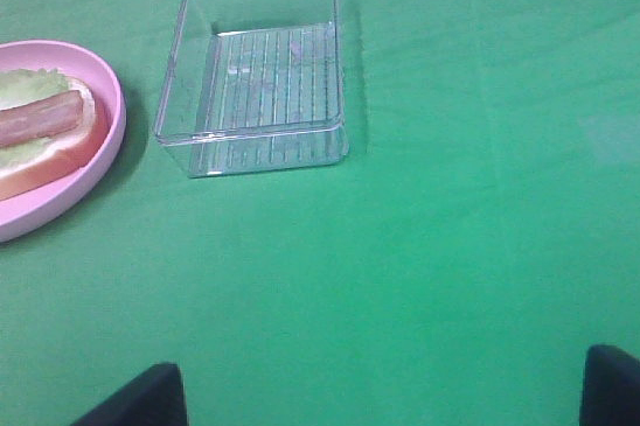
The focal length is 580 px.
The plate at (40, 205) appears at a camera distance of 40.1 centimeters.
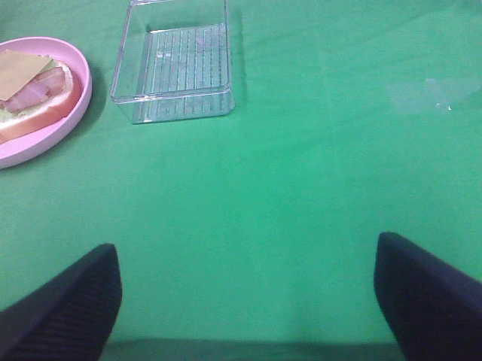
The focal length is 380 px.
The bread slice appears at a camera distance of 44.4 centimeters.
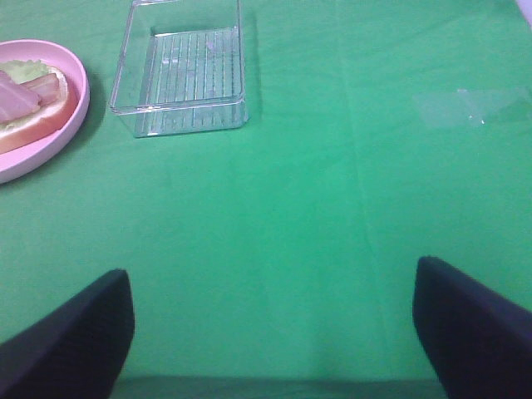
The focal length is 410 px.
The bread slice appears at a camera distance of 43.4 centimeters.
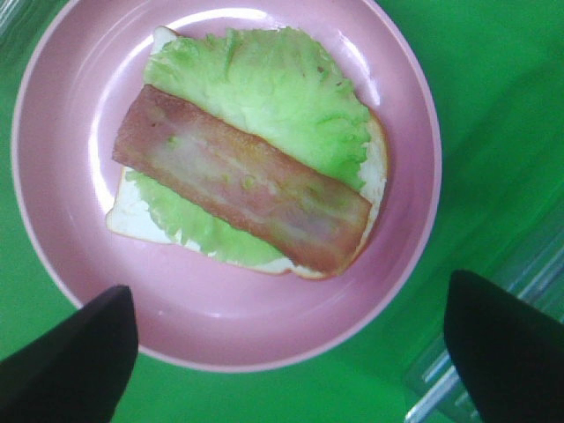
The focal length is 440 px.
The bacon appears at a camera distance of 21.6 centimeters.
